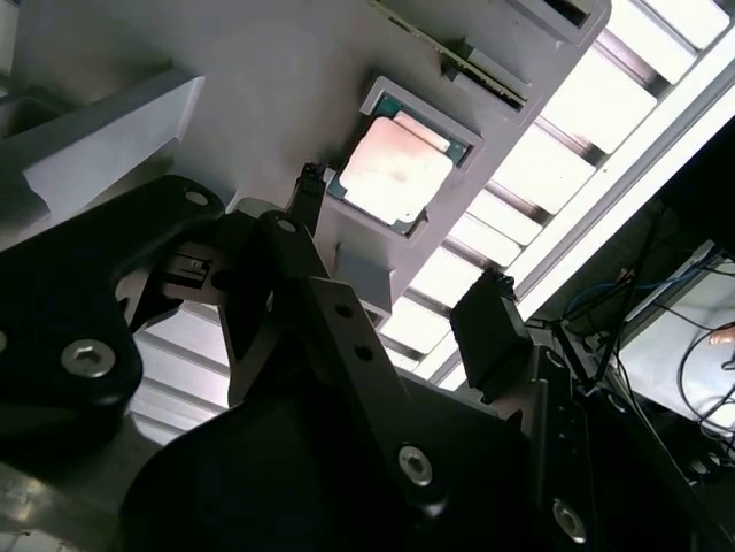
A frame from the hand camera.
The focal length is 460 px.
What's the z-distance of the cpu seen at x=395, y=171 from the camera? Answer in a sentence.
Looking through the camera, the cpu seen at x=395, y=171 is about 21.2cm away.
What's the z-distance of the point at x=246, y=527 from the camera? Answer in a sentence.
Looking through the camera, the point at x=246, y=527 is about 5.4cm away.
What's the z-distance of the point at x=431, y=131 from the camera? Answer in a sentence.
Looking through the camera, the point at x=431, y=131 is about 20.6cm away.
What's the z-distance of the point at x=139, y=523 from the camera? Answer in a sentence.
Looking through the camera, the point at x=139, y=523 is about 5.1cm away.
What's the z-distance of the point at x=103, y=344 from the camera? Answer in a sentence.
Looking through the camera, the point at x=103, y=344 is about 6.3cm away.
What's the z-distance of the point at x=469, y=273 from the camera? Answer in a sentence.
Looking through the camera, the point at x=469, y=273 is about 26.9cm away.
